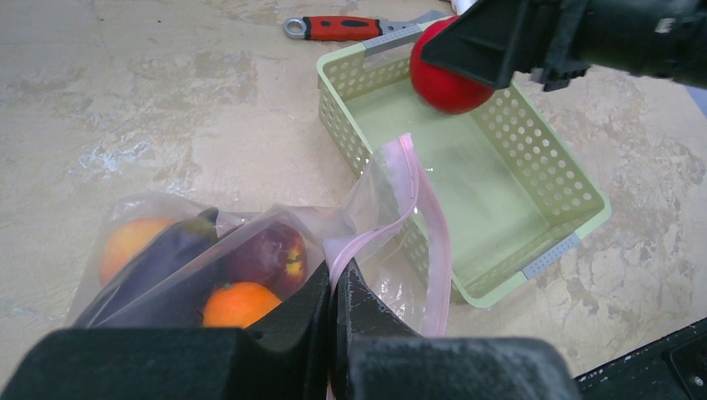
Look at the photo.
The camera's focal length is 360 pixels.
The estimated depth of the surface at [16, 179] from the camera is 13.5 inches.
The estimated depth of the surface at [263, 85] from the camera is 17.3 inches.
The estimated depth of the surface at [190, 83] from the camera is 16.5 inches.
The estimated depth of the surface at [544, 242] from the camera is 15.4 inches.
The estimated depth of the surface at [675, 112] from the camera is 23.1 inches.
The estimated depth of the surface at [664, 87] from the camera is 23.7 inches.
